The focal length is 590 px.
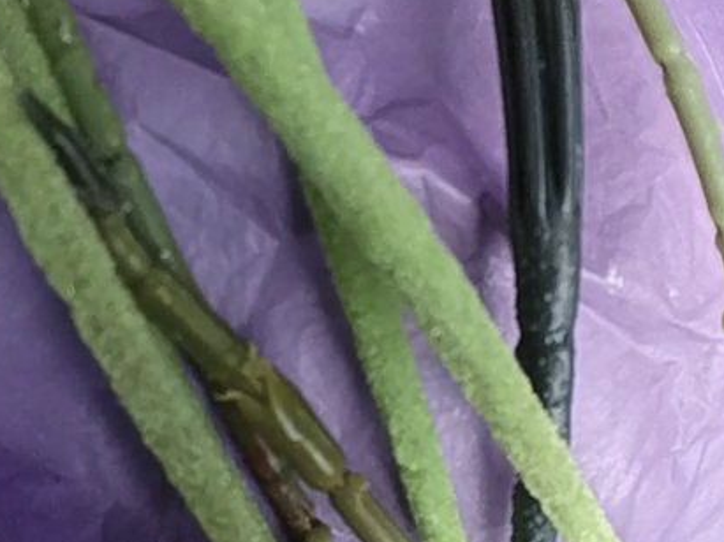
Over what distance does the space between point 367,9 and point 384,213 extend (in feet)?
0.118

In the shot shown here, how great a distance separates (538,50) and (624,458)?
78 mm

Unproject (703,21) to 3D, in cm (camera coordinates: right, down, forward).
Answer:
(6.7, -4.9, 9.6)

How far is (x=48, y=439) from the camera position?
0.218ft

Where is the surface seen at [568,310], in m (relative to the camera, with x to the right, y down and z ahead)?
(0.027, 0.005, 0.075)

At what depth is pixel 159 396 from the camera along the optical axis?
0.060 m

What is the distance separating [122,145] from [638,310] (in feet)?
0.281

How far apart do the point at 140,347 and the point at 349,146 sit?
0.031 m

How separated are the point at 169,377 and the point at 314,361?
0.024 metres

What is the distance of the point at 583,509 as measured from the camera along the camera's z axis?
0.246ft

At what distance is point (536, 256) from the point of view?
0.239ft

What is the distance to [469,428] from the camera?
3.53 inches

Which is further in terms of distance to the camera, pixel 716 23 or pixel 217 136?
pixel 716 23

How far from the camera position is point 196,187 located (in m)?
0.073

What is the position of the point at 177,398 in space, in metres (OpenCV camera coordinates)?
(-0.020, 0.014, 0.061)

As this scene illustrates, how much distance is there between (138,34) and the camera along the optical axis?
0.069 metres

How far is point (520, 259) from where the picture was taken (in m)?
0.074

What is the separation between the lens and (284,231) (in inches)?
3.06

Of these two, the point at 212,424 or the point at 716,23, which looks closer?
the point at 212,424

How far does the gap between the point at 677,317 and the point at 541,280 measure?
1.78 inches
